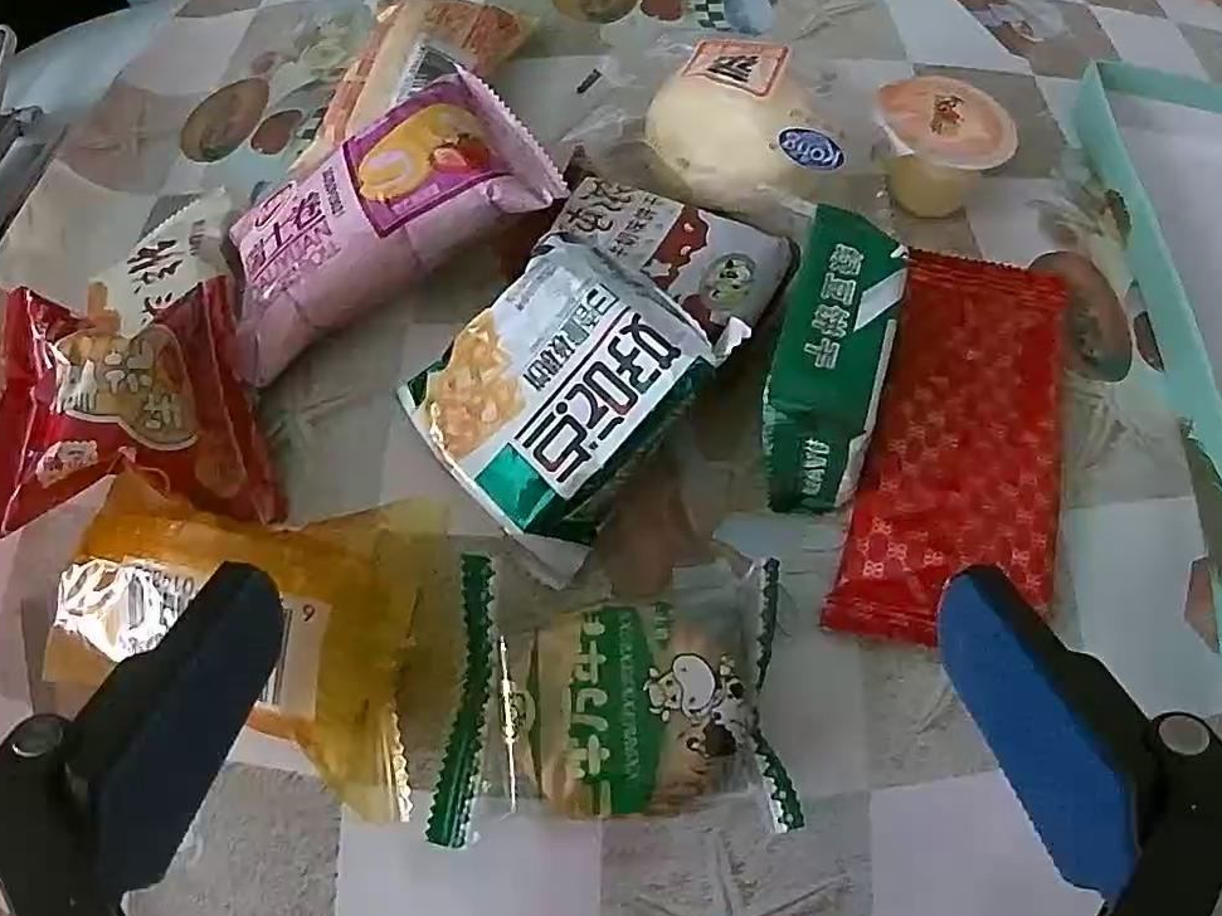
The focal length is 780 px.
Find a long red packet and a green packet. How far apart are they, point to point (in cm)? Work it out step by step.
Long red packet: pixel (957, 446), depth ≈ 18.5 cm
Green packet: pixel (832, 378), depth ≈ 16.4 cm
Difference in the image plane ≈ 4.6 cm
Depth difference = 18.5 - 16.4 = 2.1 cm
Distance = sqrt(difference in the image plane^2 + depth difference^2) = sqrt(4.6^2 + 2.1^2) = 5.1 cm
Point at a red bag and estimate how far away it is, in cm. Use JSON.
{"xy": [108, 403], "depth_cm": 15.6}
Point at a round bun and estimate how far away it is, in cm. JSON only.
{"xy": [736, 132], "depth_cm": 21.4}
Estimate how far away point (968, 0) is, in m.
0.314
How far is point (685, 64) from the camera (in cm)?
23.1
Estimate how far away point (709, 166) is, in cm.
21.7
